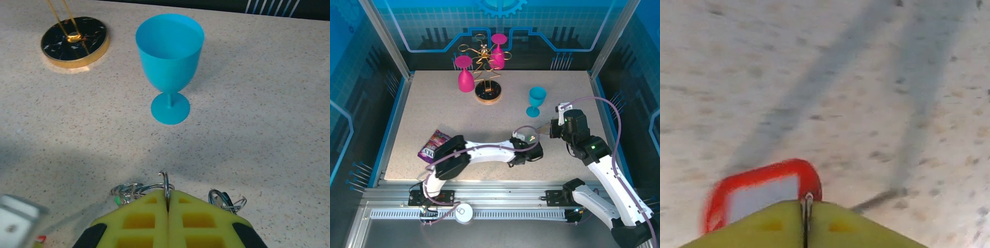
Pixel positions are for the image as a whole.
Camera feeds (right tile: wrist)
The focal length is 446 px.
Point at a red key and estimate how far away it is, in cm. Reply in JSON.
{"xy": [760, 194], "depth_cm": 12.7}
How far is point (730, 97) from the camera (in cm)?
13.4
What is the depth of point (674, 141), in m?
0.137
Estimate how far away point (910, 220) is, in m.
0.126
